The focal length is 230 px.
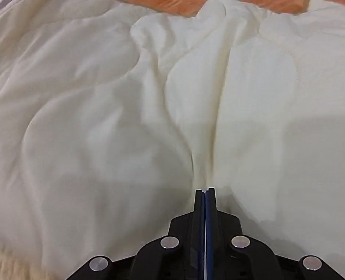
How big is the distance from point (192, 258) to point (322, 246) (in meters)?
0.082

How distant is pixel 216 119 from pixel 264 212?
7.3 centimetres

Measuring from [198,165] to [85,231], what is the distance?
9.0 centimetres

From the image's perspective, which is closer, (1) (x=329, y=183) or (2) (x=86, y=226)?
(1) (x=329, y=183)

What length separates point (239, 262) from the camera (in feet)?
0.223

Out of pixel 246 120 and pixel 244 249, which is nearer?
pixel 244 249

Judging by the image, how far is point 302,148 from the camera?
12.3 cm

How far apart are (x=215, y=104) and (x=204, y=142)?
3.0 centimetres

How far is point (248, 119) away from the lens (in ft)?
0.486

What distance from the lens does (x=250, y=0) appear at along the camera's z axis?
0.251 meters

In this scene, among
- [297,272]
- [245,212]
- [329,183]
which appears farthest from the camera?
[245,212]

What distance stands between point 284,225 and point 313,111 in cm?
7.7

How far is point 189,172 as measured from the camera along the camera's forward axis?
154mm

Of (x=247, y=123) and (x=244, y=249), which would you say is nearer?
(x=244, y=249)

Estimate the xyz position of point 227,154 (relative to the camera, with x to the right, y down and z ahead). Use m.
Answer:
(0.037, 0.010, 0.148)

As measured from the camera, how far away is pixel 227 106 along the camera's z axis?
0.161 m

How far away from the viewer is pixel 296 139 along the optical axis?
127mm

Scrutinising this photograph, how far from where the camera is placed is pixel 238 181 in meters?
0.138

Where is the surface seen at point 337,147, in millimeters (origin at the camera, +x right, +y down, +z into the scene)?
(100, 5, 111)

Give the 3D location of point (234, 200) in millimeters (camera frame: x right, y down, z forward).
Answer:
(38, 39, 136)

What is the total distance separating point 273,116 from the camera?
140 mm

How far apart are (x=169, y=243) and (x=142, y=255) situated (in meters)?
0.012

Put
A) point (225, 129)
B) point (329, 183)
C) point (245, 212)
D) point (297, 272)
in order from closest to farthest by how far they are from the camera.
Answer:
point (297, 272) < point (329, 183) < point (245, 212) < point (225, 129)
